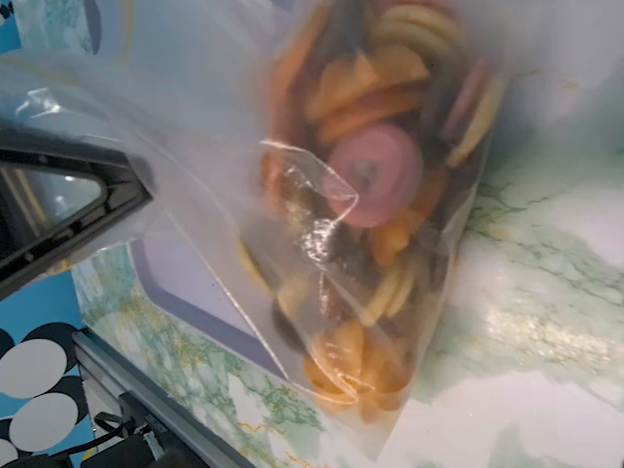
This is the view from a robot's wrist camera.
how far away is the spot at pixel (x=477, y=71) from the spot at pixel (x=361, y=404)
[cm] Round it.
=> 11 centimeters
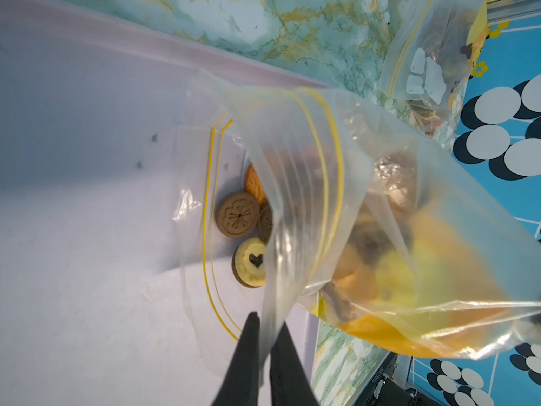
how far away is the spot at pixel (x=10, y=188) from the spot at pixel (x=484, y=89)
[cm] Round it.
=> 85 centimeters
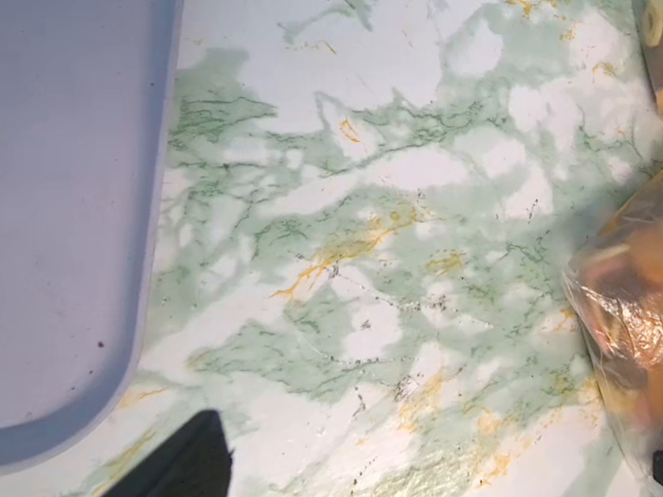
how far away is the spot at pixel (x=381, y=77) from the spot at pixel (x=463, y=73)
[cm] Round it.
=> 5 centimeters
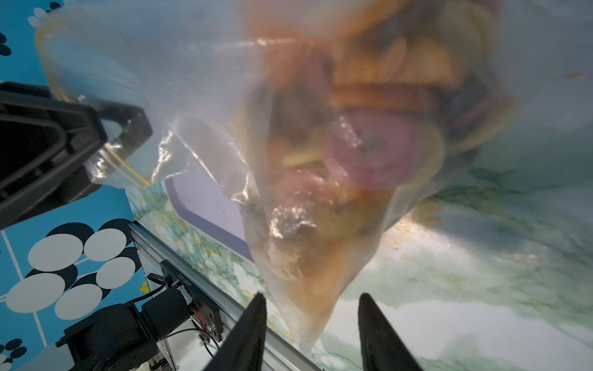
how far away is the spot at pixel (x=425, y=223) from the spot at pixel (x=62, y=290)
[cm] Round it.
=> 74 centimeters
